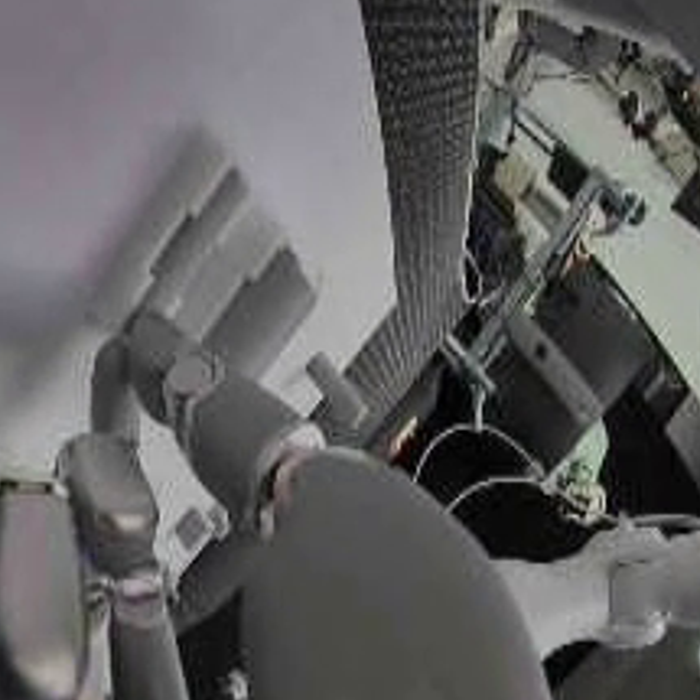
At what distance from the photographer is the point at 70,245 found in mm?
96

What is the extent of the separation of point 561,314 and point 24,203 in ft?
4.945

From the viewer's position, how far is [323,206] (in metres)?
0.194

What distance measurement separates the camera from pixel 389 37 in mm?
172

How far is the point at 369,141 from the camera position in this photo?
0.196 metres

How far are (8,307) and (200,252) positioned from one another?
58 millimetres

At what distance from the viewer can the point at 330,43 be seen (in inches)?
5.54

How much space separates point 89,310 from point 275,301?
61 mm

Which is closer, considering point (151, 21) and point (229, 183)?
point (151, 21)

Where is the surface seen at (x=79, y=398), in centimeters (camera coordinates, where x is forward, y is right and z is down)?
(12.7, -9.0, 1.0)

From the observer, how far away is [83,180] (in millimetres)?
90

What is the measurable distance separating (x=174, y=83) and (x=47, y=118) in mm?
34

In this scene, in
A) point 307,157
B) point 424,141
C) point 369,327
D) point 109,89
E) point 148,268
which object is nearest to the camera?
point 109,89

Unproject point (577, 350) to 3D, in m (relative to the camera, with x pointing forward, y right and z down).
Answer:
(1.339, 0.712, -0.029)

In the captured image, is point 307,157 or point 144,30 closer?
point 144,30

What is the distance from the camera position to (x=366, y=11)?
0.152m

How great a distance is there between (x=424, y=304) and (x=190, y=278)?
39.0 cm

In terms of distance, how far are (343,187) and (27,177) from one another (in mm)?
140

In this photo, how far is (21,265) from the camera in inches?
3.36

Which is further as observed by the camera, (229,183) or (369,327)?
(369,327)

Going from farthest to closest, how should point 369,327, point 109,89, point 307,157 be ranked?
point 369,327, point 307,157, point 109,89

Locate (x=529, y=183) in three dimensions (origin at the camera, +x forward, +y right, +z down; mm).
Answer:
(1550, 649, -478)

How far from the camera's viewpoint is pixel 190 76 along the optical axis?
0.103 metres
